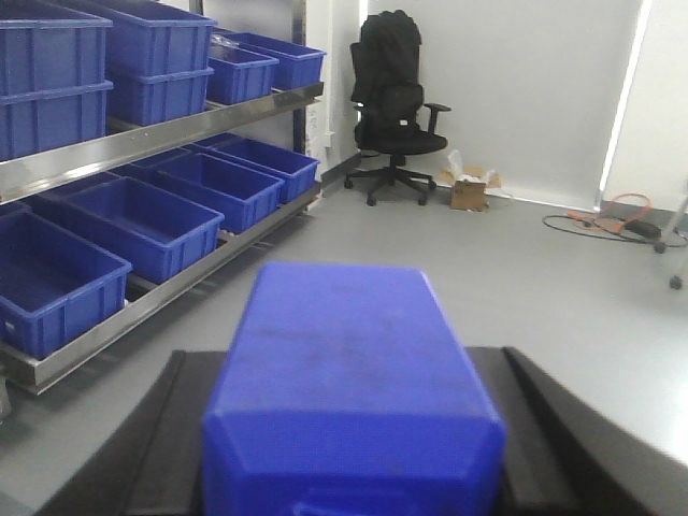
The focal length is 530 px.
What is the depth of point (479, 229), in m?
2.972
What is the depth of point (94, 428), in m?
1.470
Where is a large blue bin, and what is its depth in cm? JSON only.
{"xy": [349, 409], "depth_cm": 7.2}
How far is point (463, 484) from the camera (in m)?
0.065
